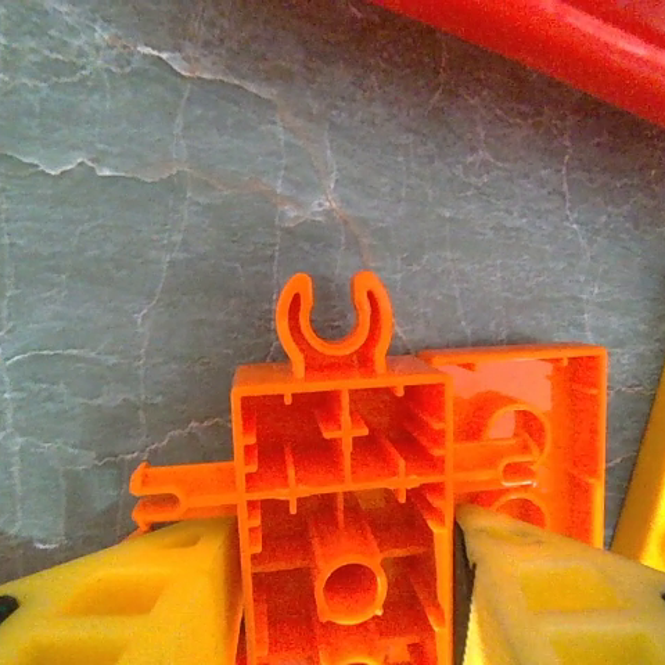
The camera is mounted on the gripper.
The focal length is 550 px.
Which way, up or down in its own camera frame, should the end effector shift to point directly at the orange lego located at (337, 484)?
up
